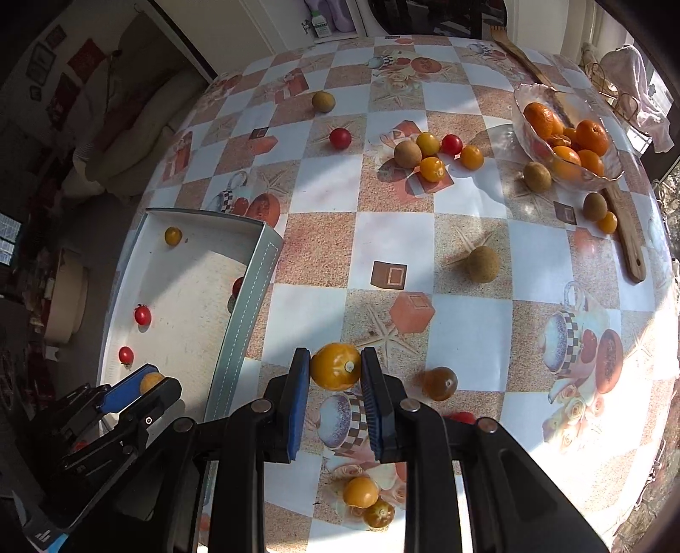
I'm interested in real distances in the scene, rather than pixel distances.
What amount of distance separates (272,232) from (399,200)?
108 mm

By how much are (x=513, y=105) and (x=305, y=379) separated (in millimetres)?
276

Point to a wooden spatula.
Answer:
[625, 238]

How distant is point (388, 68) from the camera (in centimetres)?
25.2

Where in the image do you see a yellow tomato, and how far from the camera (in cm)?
(335, 366), 11.1 cm

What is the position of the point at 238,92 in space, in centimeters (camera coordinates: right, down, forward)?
(-16.7, -34.6, 33.7)

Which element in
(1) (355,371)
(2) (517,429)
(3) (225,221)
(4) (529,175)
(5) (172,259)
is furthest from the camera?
(5) (172,259)

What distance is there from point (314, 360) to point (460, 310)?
0.374 feet

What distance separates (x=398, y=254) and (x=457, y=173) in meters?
0.095

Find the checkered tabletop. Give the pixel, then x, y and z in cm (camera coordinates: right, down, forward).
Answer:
(395, 238), at (4.8, -4.1, 19.8)

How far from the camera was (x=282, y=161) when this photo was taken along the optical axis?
253mm

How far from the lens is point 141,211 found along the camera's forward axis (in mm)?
315

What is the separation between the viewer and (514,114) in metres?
0.153

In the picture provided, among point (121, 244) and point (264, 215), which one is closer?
point (264, 215)

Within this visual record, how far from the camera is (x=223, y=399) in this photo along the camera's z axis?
0.190 m

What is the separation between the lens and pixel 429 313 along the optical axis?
0.177 metres

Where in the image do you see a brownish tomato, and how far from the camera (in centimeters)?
(442,384), 14.5 centimeters

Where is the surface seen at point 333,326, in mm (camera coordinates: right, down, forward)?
(0, 27, 195)

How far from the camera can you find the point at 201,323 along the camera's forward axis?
229 mm

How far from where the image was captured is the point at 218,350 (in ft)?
0.711

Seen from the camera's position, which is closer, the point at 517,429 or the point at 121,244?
the point at 517,429
